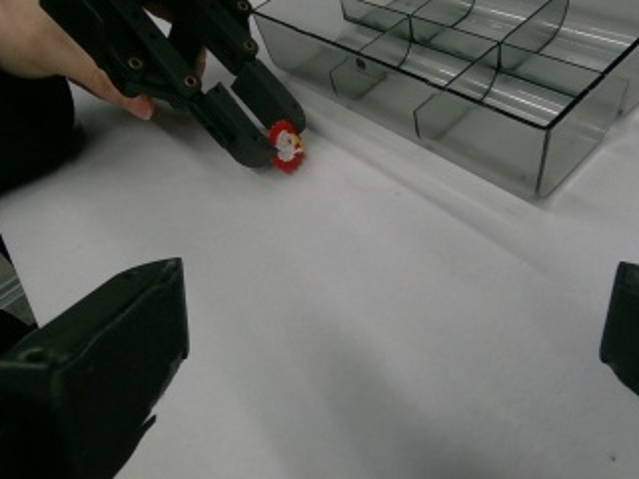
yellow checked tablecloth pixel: Can't see any yellow checked tablecloth.
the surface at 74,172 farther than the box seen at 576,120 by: 5 in.
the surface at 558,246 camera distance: 6 in.
